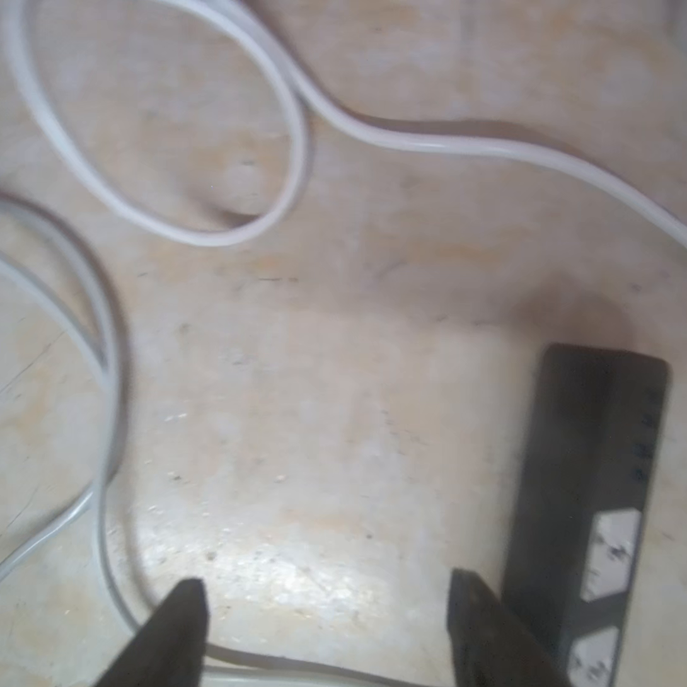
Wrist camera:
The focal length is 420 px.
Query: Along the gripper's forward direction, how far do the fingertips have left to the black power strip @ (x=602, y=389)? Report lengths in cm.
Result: 9 cm.
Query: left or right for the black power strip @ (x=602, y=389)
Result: Right.
